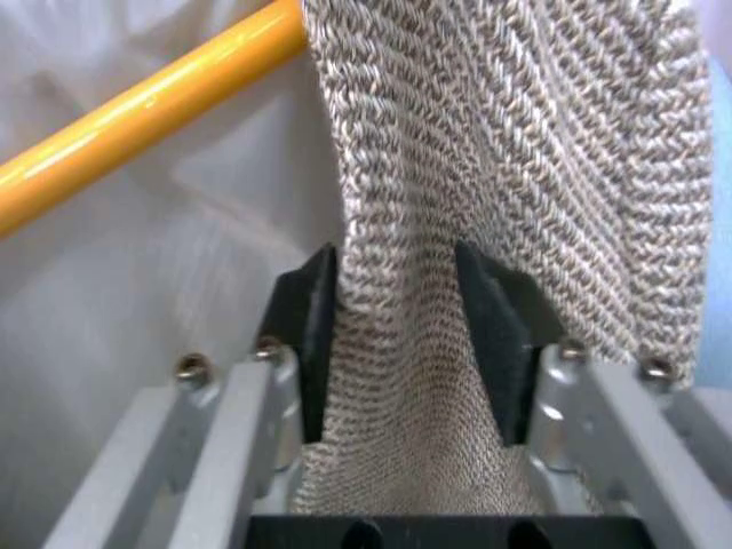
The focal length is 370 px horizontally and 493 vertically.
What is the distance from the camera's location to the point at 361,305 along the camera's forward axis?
12.5cm

